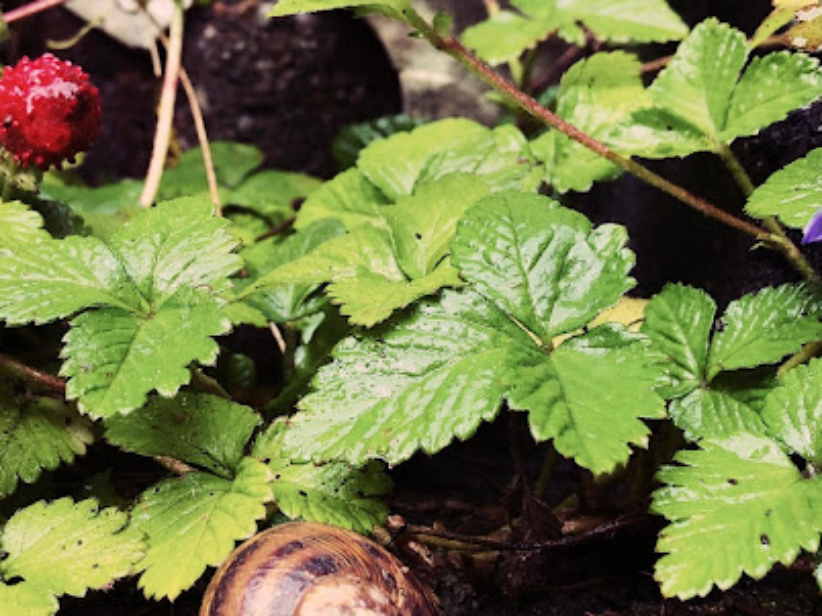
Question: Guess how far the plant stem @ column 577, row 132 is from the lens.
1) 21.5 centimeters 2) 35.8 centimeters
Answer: 1

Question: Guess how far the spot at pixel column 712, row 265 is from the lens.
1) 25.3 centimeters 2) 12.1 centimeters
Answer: 1

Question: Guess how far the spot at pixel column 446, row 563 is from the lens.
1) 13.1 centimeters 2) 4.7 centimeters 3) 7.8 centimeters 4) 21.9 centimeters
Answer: 4

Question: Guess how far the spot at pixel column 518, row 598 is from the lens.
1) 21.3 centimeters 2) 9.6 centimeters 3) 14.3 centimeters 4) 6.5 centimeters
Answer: 1

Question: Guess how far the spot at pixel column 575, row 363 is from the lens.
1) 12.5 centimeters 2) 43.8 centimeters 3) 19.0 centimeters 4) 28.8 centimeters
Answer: 3

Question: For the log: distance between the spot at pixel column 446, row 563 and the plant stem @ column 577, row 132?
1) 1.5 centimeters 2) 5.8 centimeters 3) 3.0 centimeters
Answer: 2

